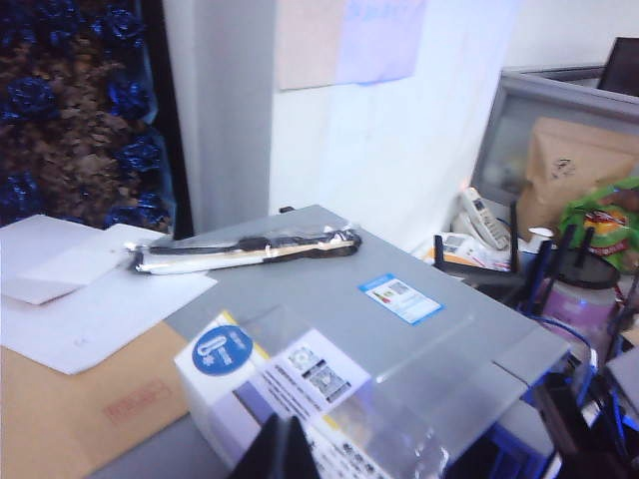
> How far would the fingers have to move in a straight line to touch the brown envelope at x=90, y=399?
225 millimeters
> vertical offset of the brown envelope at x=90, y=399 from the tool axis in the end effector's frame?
down 133 millimeters
